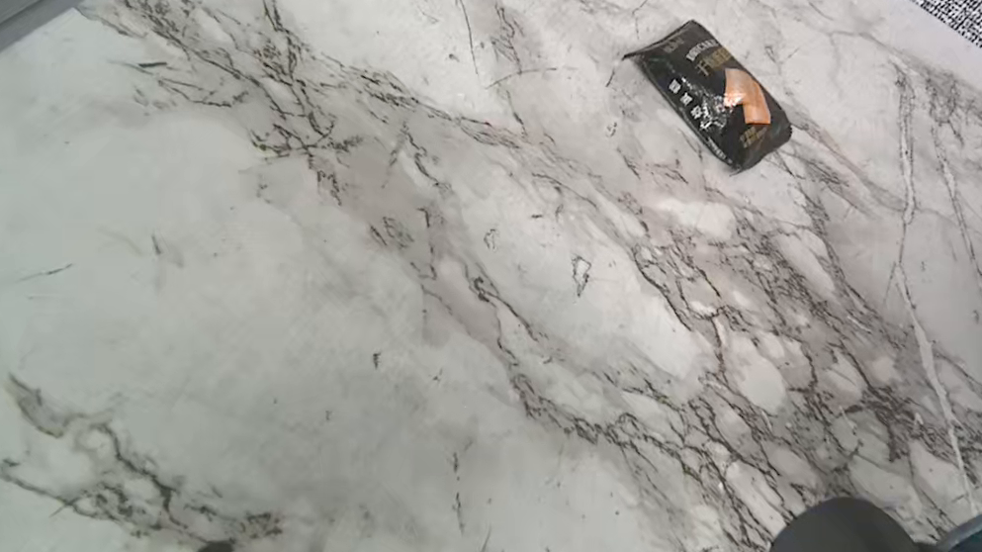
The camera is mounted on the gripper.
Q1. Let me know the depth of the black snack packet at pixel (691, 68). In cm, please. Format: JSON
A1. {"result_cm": 31}

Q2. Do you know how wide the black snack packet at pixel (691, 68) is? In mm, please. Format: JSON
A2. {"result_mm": 36}

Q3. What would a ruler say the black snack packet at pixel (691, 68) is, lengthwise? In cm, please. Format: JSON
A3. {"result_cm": 7}

